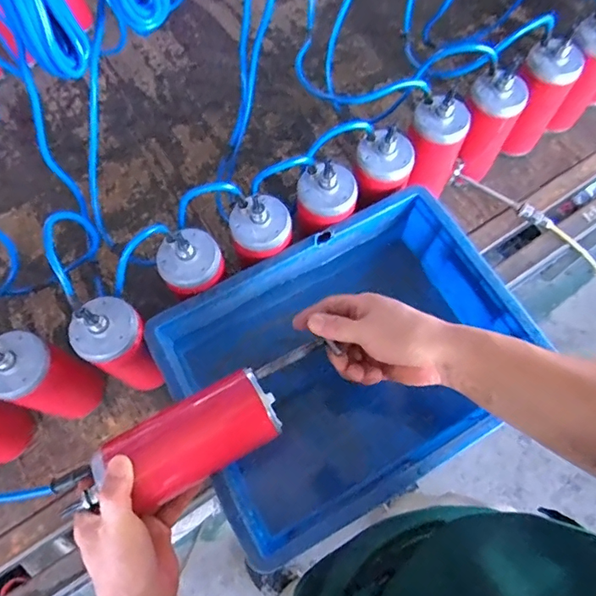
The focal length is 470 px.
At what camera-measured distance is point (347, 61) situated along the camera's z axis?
919mm

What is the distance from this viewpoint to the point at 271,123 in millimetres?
830

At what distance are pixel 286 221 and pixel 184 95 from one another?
461 millimetres

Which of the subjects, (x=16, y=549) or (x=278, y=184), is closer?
(x=16, y=549)

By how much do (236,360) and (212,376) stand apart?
0.039 m

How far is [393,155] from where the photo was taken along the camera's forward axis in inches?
23.69

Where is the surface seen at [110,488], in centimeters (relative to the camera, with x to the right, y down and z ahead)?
(-15.7, 15.9, 39.1)

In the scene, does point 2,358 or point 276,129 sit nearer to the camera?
point 2,358

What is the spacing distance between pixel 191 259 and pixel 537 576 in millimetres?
427

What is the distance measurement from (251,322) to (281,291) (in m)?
0.062

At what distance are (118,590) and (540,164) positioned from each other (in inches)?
33.48

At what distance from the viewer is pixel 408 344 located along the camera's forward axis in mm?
444

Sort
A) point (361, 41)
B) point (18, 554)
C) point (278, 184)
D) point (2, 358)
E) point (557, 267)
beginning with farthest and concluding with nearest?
point (557, 267), point (361, 41), point (278, 184), point (18, 554), point (2, 358)

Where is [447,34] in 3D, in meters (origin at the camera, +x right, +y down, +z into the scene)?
(0.301, -0.532, 0.952)

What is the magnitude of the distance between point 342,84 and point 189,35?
1.106 feet

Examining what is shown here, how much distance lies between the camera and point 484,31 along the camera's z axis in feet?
3.239

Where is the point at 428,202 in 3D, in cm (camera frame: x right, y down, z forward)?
(16.8, -12.3, 60.9)

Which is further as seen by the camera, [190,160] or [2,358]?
[190,160]

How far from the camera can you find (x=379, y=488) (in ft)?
1.605

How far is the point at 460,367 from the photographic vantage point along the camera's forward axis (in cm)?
43.3

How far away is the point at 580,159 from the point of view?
801 millimetres

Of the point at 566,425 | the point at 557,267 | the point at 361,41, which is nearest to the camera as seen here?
the point at 566,425

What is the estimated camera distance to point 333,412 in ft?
2.158
